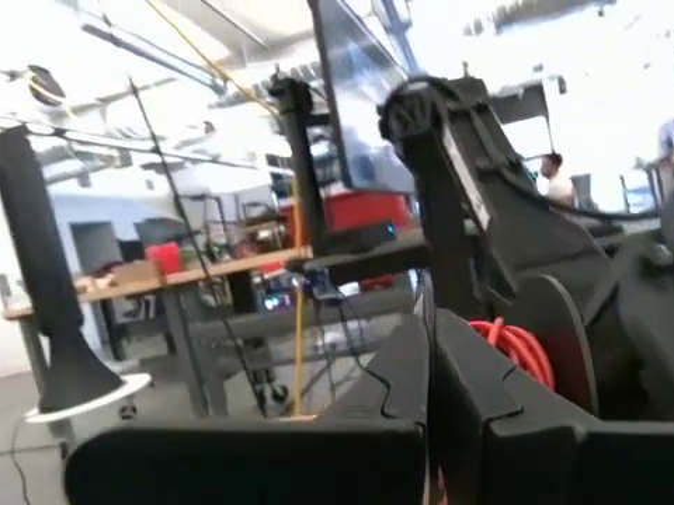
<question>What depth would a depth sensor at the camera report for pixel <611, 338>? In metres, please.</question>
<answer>0.17 meters</answer>
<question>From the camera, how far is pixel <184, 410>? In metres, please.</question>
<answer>3.17 meters</answer>
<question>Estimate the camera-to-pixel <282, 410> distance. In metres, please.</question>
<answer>2.75 meters</answer>
